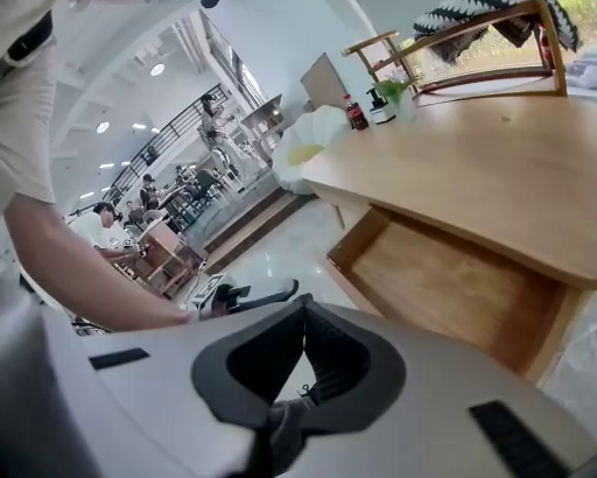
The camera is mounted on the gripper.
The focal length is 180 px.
point (269, 125) vs point (308, 236) nearer: point (308, 236)
point (442, 220) / point (269, 125) distance: 7.8 ft
point (397, 86) vs point (442, 220) farther: point (397, 86)
distance camera to point (468, 211): 0.5 ft
